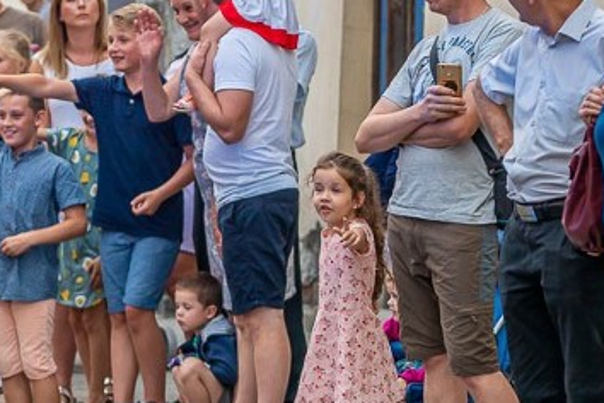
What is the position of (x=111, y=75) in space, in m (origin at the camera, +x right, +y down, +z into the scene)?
(-0.78, -0.51, 11.05)

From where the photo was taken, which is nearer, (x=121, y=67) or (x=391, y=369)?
(x=391, y=369)

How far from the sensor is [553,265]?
25.9ft

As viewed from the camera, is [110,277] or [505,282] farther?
[110,277]

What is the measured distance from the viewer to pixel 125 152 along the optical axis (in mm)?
10959

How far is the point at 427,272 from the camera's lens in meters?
8.73

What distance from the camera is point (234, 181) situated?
10154 millimetres

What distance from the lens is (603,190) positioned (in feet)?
24.9

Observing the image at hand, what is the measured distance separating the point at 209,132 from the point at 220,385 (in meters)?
1.17

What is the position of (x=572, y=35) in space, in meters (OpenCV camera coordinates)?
(0.79, -0.48, 7.94)

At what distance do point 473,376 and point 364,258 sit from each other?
2.85ft

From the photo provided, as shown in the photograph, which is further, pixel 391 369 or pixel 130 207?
pixel 130 207

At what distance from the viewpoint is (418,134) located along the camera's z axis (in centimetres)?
861

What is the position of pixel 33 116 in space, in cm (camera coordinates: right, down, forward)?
(-110, -35, 1099)

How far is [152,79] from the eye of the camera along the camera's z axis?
1076cm

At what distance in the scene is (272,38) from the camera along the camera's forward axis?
1010cm

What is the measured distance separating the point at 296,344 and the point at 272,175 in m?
0.94

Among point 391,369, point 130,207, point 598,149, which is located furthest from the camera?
point 130,207

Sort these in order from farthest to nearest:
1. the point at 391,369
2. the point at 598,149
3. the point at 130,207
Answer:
the point at 130,207 > the point at 391,369 > the point at 598,149

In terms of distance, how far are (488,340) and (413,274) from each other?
0.38m

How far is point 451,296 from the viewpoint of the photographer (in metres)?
8.54

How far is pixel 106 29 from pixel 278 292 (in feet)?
7.16

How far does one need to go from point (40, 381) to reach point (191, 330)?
25.5 inches
